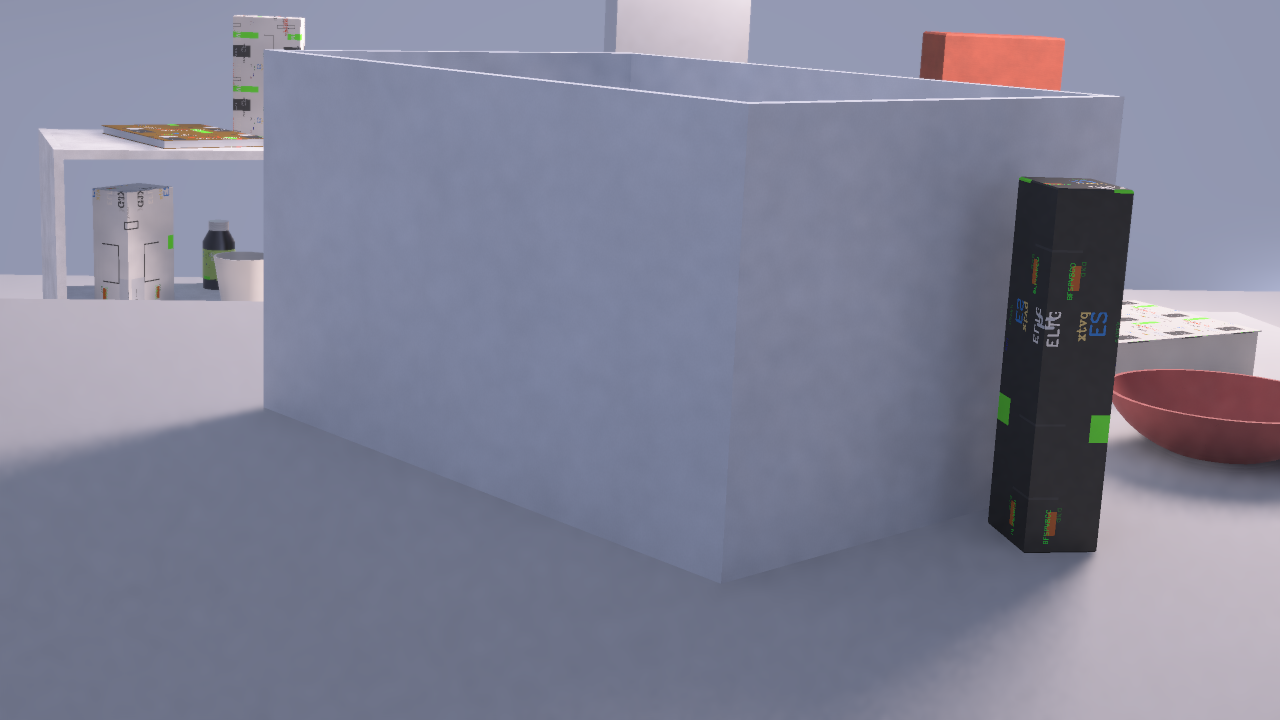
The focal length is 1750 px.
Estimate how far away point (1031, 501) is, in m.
0.867
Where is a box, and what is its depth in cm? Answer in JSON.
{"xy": [1059, 362], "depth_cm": 85.4}
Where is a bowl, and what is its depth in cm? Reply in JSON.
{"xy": [1206, 402], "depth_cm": 114.7}
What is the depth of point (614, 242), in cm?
83.6
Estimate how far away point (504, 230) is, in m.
0.897
